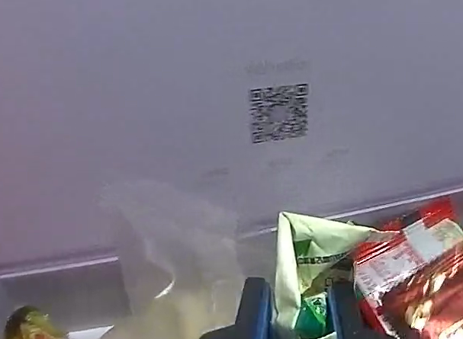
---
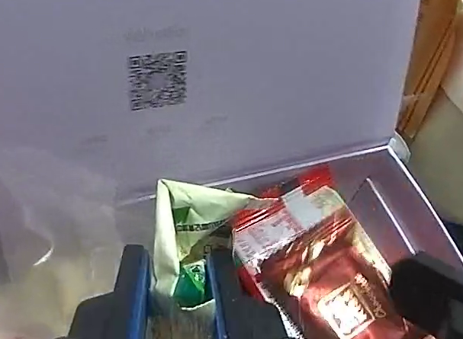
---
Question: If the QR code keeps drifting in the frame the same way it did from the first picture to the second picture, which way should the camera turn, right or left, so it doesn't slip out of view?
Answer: Left

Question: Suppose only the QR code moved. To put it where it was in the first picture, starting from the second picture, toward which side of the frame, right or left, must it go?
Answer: Right

